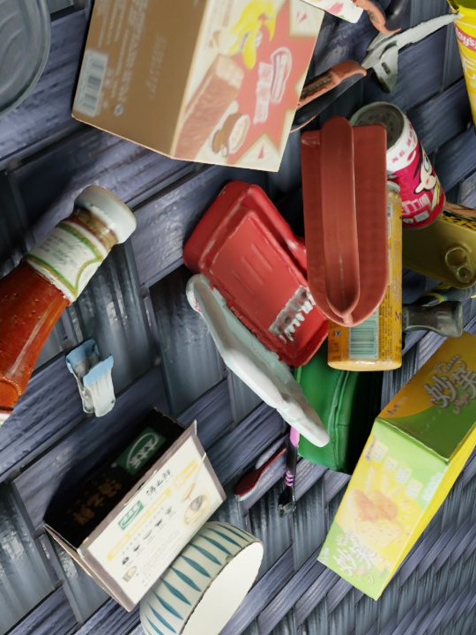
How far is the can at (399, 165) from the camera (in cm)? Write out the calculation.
Opposite edges: (369, 103), (431, 223)
Physical size ≈ 11.3 cm
Size in the image = √((431 − 369)² + (223 − 103)²) = 135 px
Focal length ≈ 810 px
Depth = focal length × physical size ÷ size in the image = 810 × 11.3 ÷ 135 = 67.8 cm
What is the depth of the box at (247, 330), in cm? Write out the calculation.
Opposite edges: (199, 221), (329, 440)
Physical size ≈ 19.1 cm
Size in the image = √((329 − 199)² + (440 − 221)²) = 255 px
Depth = focal length × physical size ÷ size in the image = 810 × 19.1 ÷ 255 = 60.7 cm
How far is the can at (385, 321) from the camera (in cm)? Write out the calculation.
Opposite edges: (388, 181), (387, 370)
Physical size ≈ 14.9 cm
Size in the image = √((388 − 387)² + (370 − 181)²) = 189 px
Depth = focal length × physical size ÷ size in the image = 810 × 14.9 ÷ 189 = 63.9 cm
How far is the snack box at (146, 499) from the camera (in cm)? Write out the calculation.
Opposite edges: (196, 424), (67, 553)
Physical size ≈ 13.0 cm
Size in the image = √((196 − 67)² + (553 − 424)²) = 182 px
Depth = focal length × physical size ÷ size in the image = 810 × 13.0 ÷ 182 = 57.9 cm
